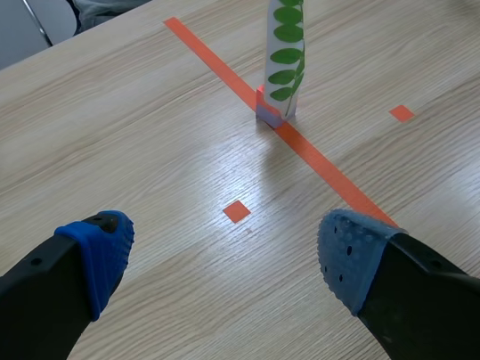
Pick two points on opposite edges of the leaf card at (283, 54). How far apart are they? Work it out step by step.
Actual size ≈ 3.4 cm
Opposite edges: (267, 54), (304, 56)
Size in the image = √((304 − 267)² + (56 − 54)²) = 37 px
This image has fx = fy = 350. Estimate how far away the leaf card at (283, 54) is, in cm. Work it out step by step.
Depth = focal length × actual size / size in the image = 350 × 3.4 / 37 = 32.2 cm
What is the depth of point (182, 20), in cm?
51.1
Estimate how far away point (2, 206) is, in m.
0.382
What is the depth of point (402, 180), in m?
0.339
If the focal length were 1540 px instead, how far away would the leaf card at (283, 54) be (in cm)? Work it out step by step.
Depth = focal length × actual size / size in the image = 1540 × 3.4 / 37 = 141.5 cm
